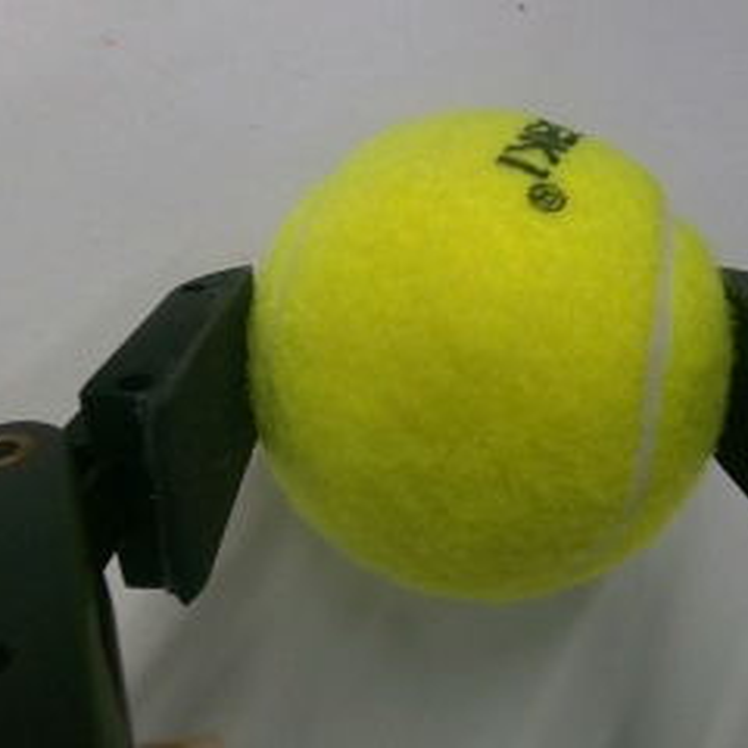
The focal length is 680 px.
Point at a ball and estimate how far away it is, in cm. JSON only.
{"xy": [484, 350], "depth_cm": 6.1}
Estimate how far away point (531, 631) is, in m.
0.12
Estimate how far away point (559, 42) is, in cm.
18.3
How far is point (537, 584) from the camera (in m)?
0.07
